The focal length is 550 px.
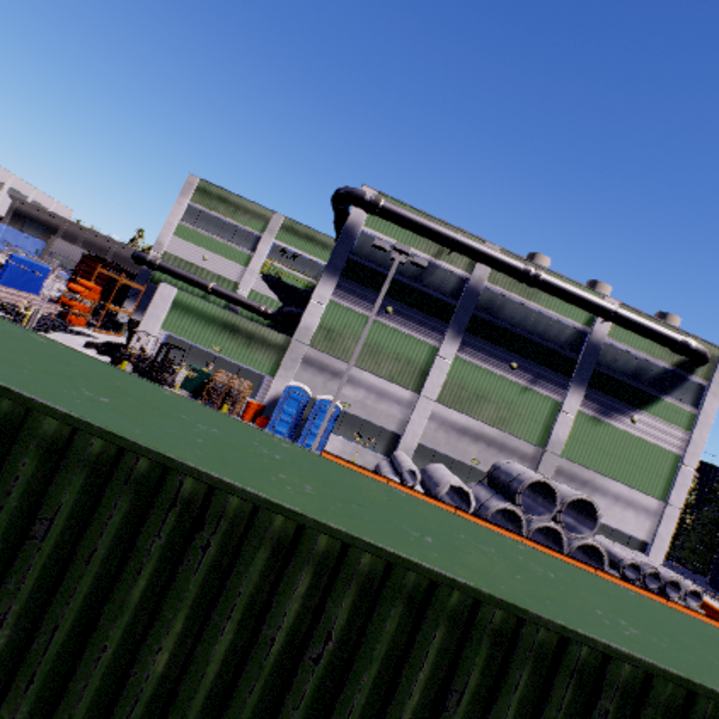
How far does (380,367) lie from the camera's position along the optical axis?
31681 millimetres

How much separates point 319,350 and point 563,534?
624 inches

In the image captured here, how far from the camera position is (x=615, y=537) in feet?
104

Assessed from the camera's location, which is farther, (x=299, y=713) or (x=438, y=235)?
(x=438, y=235)

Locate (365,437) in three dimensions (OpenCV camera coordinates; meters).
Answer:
(0.43, 4.40, 31.64)

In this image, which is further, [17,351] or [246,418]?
[246,418]

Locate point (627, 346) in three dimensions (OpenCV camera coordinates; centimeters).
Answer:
(1628, -80, 3197)

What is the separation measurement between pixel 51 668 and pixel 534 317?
31.8m

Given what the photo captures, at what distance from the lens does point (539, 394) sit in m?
31.8

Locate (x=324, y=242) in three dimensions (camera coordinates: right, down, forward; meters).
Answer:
(-2.97, -10.38, 47.99)

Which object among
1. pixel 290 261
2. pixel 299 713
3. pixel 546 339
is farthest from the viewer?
pixel 290 261

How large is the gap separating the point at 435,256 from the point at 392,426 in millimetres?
10337

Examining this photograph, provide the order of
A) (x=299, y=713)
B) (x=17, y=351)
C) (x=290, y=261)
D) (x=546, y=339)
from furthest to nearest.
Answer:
(x=290, y=261)
(x=546, y=339)
(x=17, y=351)
(x=299, y=713)

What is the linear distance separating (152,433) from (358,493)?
154 centimetres

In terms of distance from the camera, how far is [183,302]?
31608 mm

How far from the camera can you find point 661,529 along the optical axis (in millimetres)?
31412

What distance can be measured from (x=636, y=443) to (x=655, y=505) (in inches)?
147

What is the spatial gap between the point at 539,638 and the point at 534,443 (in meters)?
30.5

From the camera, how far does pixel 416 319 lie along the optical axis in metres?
31.8

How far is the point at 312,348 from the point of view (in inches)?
1246

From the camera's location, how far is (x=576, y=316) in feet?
105

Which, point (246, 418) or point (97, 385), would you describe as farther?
point (246, 418)

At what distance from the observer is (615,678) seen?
2837 millimetres
